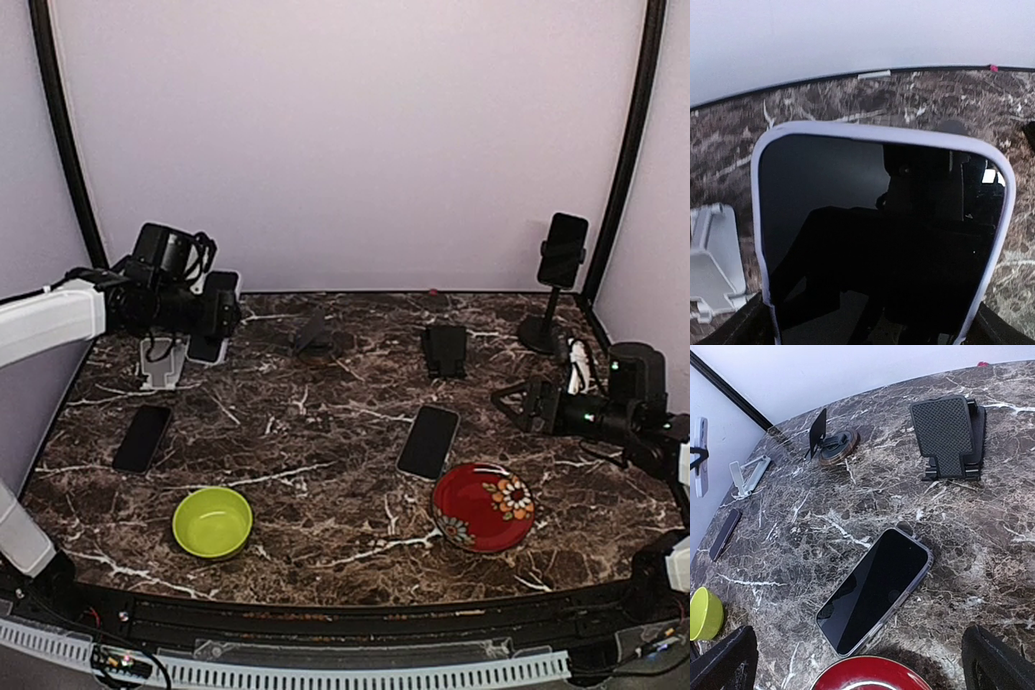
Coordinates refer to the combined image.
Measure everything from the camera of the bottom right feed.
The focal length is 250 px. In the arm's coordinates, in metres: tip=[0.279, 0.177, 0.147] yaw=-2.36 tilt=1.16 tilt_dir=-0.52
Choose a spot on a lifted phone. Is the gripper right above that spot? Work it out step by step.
Lifted phone: at (701, 480)
Where the gripper would land: (943, 654)
Offset right in the picture ~ -0.335 m
Offset up in the picture ~ 0.274 m
Picture right, in the arm's axes = (cos(yaw), sin(yaw)) = (cos(-2.36), sin(-2.36)) = (-0.710, -0.704)
Picture up, in the arm's axes = (-sin(yaw), cos(yaw)) = (0.704, -0.710)
Move = offset right * picture right + offset up * picture up = -0.335 * (-0.710, -0.704) + 0.274 * (0.704, -0.710) = (0.431, 0.041) m
Target = tip + move = (0.279, 0.177) + (0.431, 0.041) = (0.710, 0.218) m
Distance to move = sqrt(0.431**2 + 0.041**2) = 0.433 m
Lined up (within 0.02 m)? 0.433 >= 0.02, so no
